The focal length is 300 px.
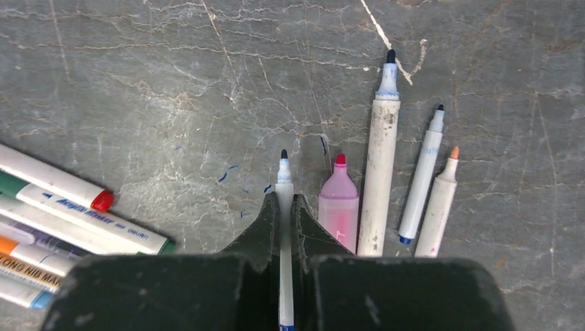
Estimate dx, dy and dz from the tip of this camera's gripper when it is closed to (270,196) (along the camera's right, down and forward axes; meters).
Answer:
(-0.008, -0.003, -0.013)

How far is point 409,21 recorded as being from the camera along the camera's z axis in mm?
163

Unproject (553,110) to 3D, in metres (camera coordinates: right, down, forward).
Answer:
(0.156, -0.033, 0.175)

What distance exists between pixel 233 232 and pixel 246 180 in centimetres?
3.6

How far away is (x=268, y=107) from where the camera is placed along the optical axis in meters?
0.172

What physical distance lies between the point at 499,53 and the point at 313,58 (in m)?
0.105

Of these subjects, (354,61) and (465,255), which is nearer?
(354,61)

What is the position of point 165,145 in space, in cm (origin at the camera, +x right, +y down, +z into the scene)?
(-7.4, -1.3, 17.6)

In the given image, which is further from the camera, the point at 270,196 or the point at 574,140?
the point at 574,140

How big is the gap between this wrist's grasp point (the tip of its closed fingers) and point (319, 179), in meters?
0.039

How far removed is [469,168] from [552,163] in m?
0.052

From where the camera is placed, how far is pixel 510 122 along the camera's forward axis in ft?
0.578

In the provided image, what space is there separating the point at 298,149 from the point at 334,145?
0.021 meters

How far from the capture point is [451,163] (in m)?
0.175

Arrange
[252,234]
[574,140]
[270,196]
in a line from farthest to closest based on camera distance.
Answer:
[574,140] > [270,196] > [252,234]

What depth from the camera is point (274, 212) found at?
11.4 cm

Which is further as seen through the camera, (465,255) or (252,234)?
(465,255)

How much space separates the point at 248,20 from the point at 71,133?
12.2 centimetres

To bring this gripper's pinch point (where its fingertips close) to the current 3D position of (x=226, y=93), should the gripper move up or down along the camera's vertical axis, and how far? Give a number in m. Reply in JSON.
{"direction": "up", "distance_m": 0.058}

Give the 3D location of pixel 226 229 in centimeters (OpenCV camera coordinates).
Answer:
(-4.1, 4.0, 18.9)

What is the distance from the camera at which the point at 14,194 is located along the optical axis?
170 mm

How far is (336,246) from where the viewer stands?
0.276ft

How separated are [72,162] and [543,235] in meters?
0.301

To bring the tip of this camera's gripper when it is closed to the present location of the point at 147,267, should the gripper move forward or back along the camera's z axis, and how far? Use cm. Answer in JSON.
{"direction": "back", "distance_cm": 11.6}

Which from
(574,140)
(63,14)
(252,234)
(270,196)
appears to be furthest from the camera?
(574,140)

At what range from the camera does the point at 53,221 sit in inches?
6.97

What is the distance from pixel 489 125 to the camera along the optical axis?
0.177 meters
